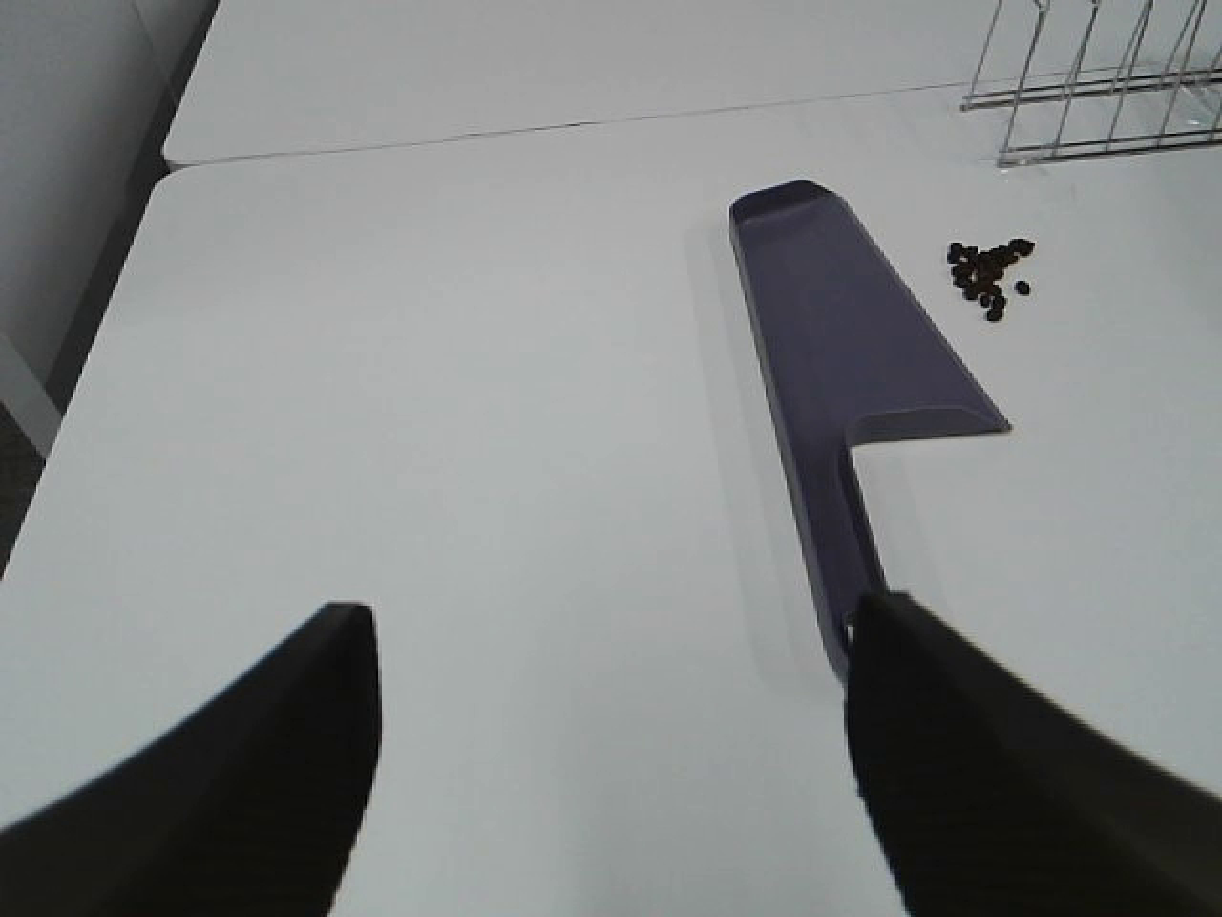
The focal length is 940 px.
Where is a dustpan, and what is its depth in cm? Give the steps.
Location: (842, 375)
Edges: (778, 440), (985, 393)
Size in the image = sqrt((985 - 778)^2 + (440 - 393)^2) = 212 px
True size ≈ 11.6 cm
Distance from the camera = focal length * true size / size in the image = 940 * 11.6 / 212 = 51.4 cm
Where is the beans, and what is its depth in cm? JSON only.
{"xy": [990, 272], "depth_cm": 56.5}
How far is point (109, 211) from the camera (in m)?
0.743
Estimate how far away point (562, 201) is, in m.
0.631
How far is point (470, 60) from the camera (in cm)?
76.4
